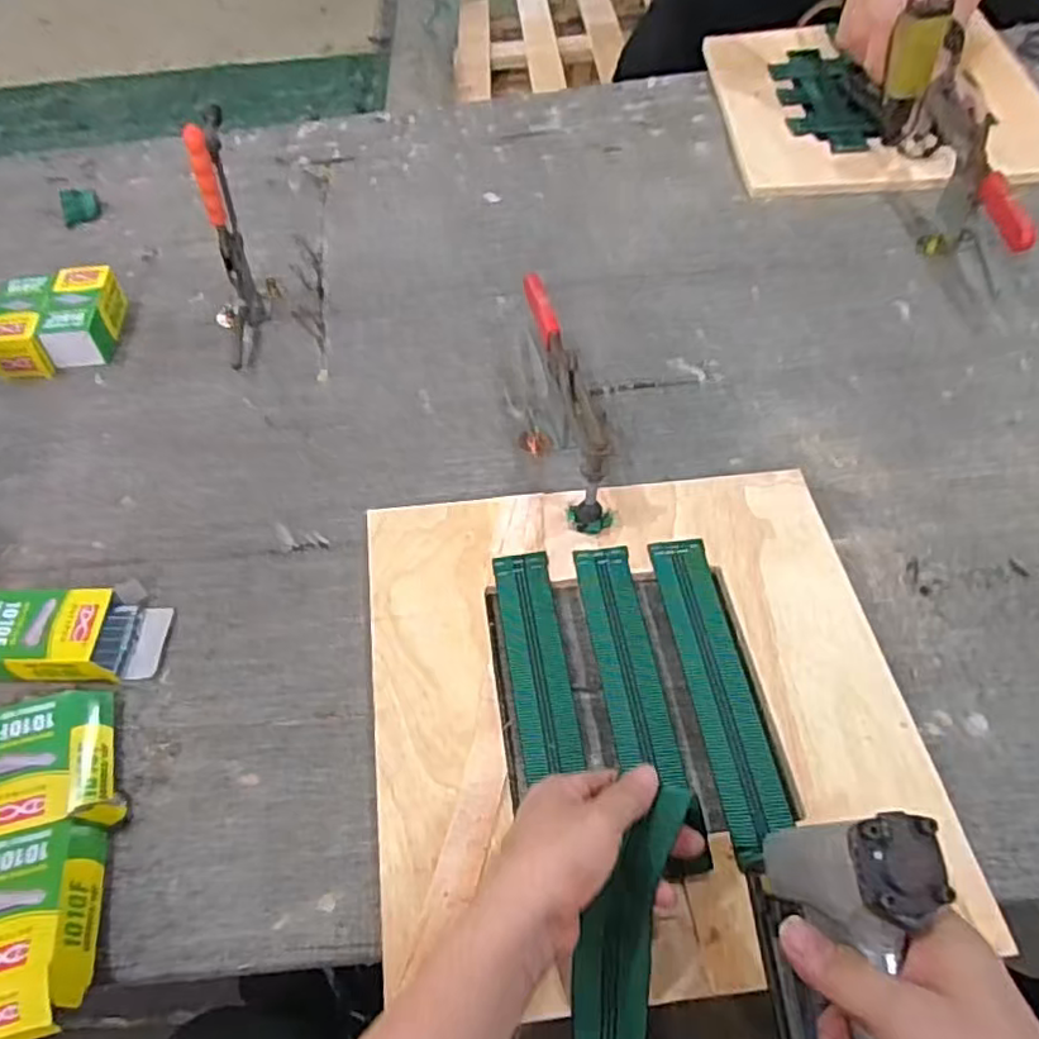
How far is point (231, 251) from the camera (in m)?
0.79
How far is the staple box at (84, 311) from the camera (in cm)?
88.2
